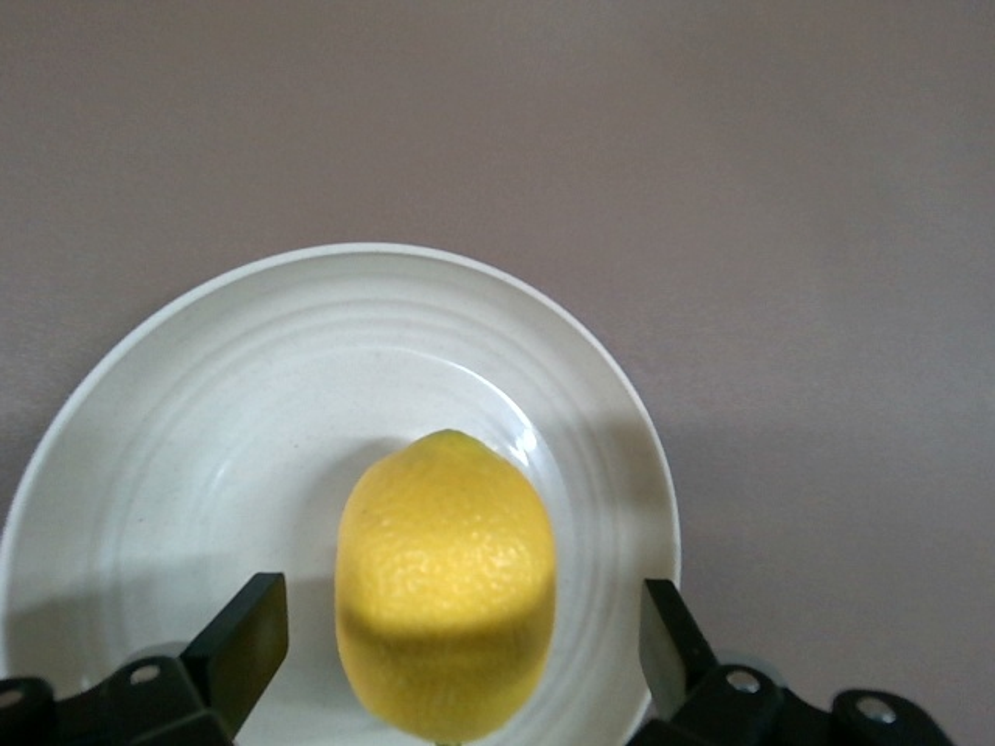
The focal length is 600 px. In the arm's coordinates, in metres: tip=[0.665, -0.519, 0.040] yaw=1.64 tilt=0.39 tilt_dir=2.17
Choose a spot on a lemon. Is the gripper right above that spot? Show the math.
Lemon: at (446, 552)
Going straight down, the gripper lands at: (464, 607)
Gap right in the picture: about -0.010 m
Gap up in the picture: about 0.019 m
Picture right, in the arm's axes = (cos(yaw), sin(yaw)) = (cos(1.64), sin(1.64)) = (-0.069, 0.998)
Picture up, in the arm's axes = (-sin(yaw), cos(yaw)) = (-0.998, -0.069)
Move = gap right * picture right + gap up * picture up = -0.010 * (-0.069, 0.998) + 0.019 * (-0.998, -0.069) = (-0.018, -0.011) m
Goal = tip + move = (0.665, -0.519) + (-0.018, -0.011) = (0.647, -0.530) m
Distance to move = sqrt((-0.018)^2 + (-0.011)^2) = 0.021 m
Lined up (within 0.02 m)? 0.021 >= 0.02, so no
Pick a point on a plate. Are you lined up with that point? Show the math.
Plate: at (198, 467)
Going straight down, the gripper lands at: (464, 607)
Gap right in the picture: about -0.071 m
Gap up in the picture: about 0.039 m
Picture right, in the arm's axes = (cos(yaw), sin(yaw)) = (cos(1.64), sin(1.64)) = (-0.069, 0.998)
Picture up, in the arm's axes = (-sin(yaw), cos(yaw)) = (-0.998, -0.069)
Move = gap right * picture right + gap up * picture up = -0.071 * (-0.069, 0.998) + 0.039 * (-0.998, -0.069) = (-0.034, -0.074) m
Goal = tip + move = (0.665, -0.519) + (-0.034, -0.074) = (0.631, -0.593) m
Distance to move = sqrt((-0.034)^2 + (-0.074)^2) = 0.081 m
Lined up (within 0.02 m)? 0.081 >= 0.02, so no
